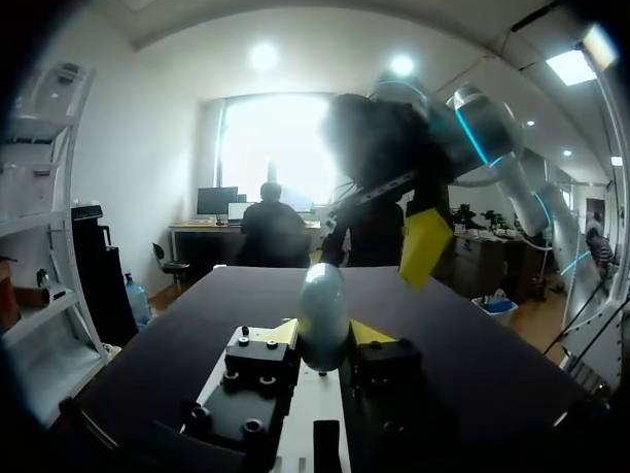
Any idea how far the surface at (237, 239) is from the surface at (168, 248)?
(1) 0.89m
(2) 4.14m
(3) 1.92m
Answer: 1
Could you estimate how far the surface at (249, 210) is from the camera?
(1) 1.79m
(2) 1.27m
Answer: 1
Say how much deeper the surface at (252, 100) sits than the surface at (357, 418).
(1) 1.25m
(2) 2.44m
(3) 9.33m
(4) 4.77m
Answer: 2
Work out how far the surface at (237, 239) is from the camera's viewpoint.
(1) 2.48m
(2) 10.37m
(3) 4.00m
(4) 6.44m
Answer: 1
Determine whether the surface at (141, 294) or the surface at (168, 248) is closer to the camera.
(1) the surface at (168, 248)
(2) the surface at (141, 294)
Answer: 2
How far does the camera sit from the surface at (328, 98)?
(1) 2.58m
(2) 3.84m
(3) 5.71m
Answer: 1
